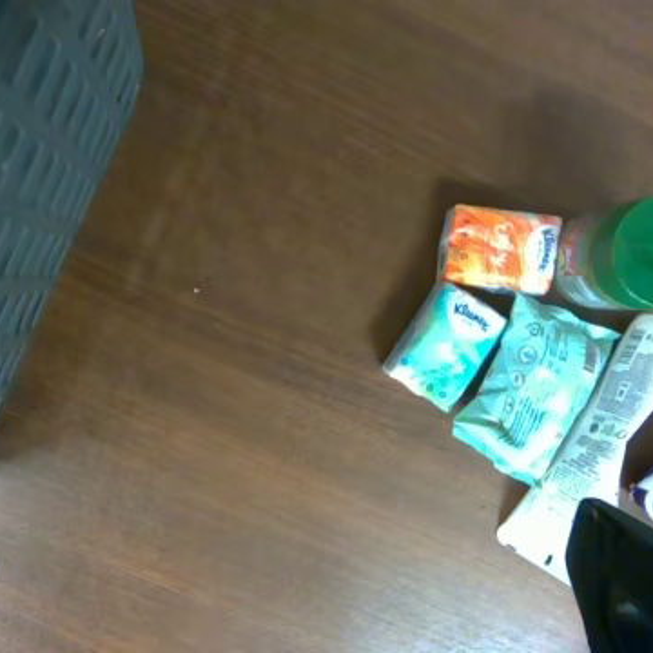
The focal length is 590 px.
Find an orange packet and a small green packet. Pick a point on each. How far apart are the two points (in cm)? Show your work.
Orange packet: pixel (496, 253), depth ≈ 39.4 cm
Small green packet: pixel (517, 419), depth ≈ 38.3 cm
Gap across the image ≈ 11.1 cm
Depth gap = 39.4 - 38.3 = 1.1 cm
Distance = sqrt(gap across the image^2 + depth gap^2) = sqrt(11.1^2 + 1.1^2) = 11.2 cm
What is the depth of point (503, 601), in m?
0.43
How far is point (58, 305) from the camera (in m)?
0.42
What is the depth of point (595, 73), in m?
0.42
